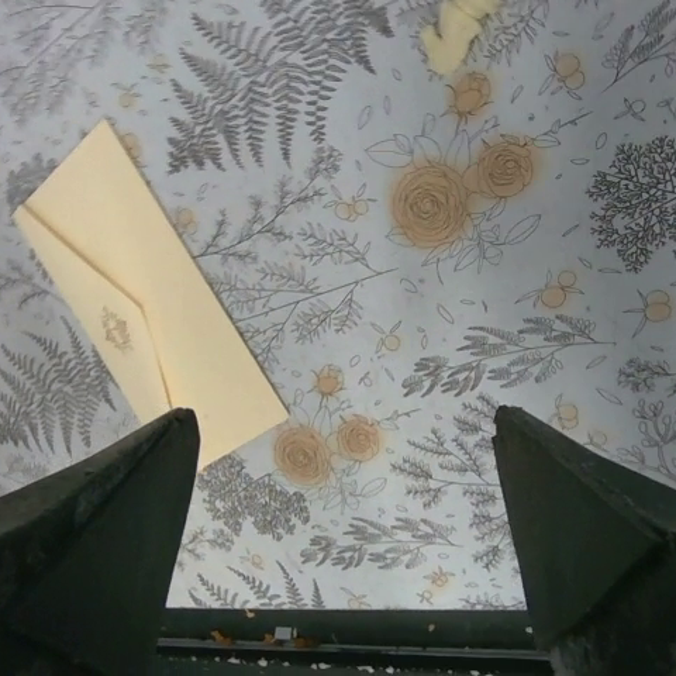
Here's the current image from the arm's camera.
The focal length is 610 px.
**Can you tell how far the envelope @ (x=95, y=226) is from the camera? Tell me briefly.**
From the lens, the envelope @ (x=95, y=226) is about 39.8 centimetres away.

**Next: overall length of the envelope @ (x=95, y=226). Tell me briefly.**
The estimated length of the envelope @ (x=95, y=226) is 21.9 centimetres.

